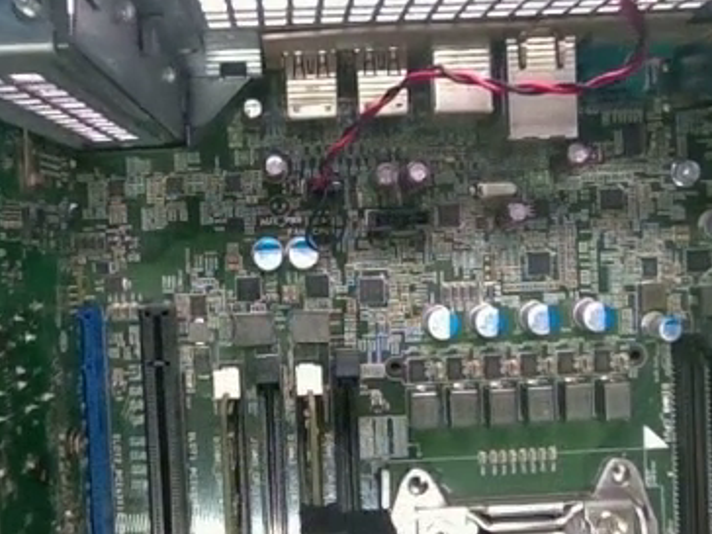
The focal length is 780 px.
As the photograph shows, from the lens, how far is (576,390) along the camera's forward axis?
213 millimetres

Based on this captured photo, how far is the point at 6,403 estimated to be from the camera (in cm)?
14.3

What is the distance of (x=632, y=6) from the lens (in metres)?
0.110

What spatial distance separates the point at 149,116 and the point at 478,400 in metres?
0.115

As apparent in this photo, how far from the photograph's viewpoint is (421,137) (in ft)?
0.692

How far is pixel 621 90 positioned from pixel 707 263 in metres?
0.053

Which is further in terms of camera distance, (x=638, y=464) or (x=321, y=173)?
(x=638, y=464)

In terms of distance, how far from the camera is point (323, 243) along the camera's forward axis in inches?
8.31

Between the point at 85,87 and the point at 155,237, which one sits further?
the point at 155,237

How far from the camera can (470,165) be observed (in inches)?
8.41

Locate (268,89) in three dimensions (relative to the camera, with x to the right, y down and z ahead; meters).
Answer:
(-0.023, -0.047, 0.204)

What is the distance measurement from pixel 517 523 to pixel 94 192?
0.145m

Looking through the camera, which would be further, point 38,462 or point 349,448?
point 349,448

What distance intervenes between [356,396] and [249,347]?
32mm

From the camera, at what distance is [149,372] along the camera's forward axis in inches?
8.05

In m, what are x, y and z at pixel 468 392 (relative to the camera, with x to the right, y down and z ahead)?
(0.030, 0.033, 0.211)

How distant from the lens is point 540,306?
8.24 inches
